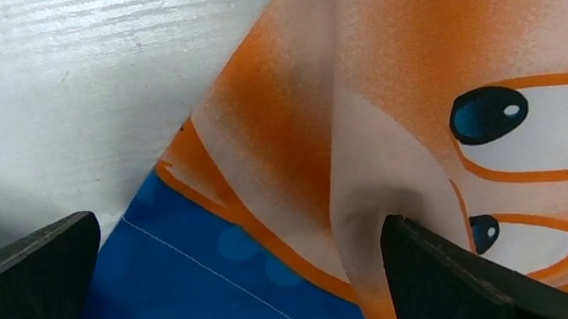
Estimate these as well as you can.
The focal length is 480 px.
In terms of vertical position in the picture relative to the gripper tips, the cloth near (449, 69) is further up.
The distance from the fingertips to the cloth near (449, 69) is 0.080 meters.
